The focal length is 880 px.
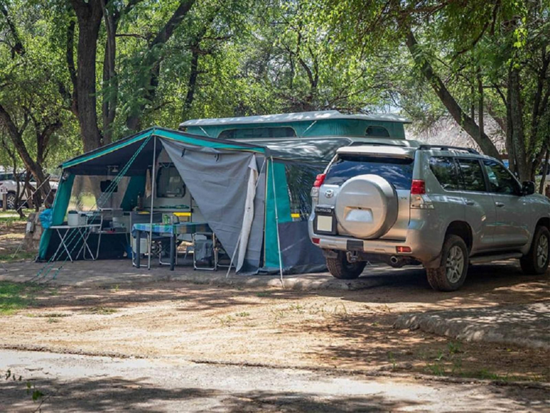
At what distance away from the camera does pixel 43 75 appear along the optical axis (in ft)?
83.6

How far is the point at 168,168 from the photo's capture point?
1698cm

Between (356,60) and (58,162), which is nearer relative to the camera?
(356,60)

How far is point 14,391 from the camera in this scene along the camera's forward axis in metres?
6.01

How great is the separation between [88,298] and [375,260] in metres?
3.90

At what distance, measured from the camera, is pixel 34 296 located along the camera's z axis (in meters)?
12.1

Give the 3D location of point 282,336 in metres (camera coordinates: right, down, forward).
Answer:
(0.07, 1.27, 8.66)

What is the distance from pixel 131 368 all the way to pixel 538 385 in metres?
3.03

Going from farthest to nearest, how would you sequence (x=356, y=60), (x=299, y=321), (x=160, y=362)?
(x=356, y=60) → (x=299, y=321) → (x=160, y=362)

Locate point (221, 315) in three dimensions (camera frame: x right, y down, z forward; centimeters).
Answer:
(-62, 126, 1024)

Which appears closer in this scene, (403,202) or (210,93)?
(403,202)

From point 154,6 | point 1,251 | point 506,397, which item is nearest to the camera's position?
point 506,397

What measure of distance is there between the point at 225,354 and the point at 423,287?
5.34m

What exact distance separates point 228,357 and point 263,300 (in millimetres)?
3950

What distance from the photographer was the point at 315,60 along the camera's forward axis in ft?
78.5

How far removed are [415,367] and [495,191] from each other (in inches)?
253

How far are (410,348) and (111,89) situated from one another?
14.9 m

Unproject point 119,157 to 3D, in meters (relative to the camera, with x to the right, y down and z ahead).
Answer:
(-2.93, -0.92, 16.64)

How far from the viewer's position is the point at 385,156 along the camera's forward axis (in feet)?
38.0

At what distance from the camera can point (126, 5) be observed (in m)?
21.7

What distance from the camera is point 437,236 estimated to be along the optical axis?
11.2 m

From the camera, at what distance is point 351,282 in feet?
40.1

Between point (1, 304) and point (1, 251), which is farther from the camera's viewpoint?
point (1, 251)
